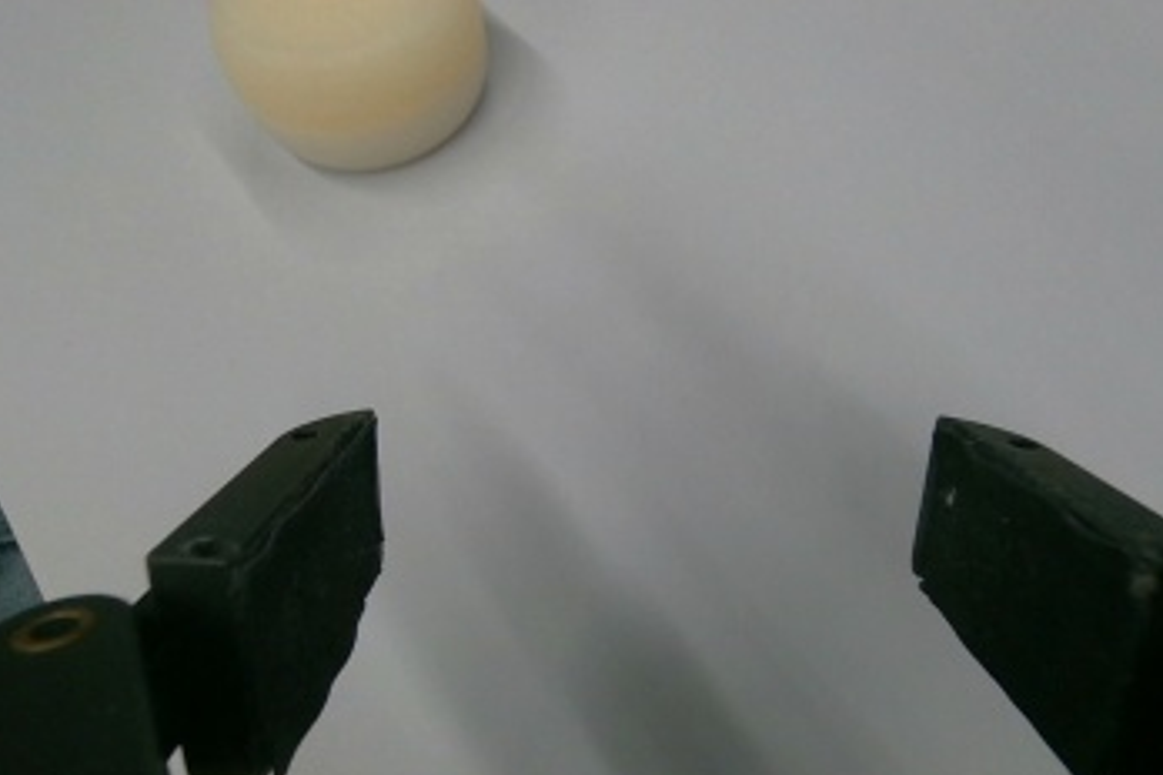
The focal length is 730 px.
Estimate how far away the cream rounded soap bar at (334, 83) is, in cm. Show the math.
Real span ~ 5.8 cm
Opposite edges: (232, 83), (482, 83)
Span in the image = 482 - 232 = 250 px
Distance from the camera = focal length * real span / span in the image = 730 * 5.8 / 250 = 16.9 cm
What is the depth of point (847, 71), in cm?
19.4
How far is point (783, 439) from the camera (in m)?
0.155
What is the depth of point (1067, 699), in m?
0.072
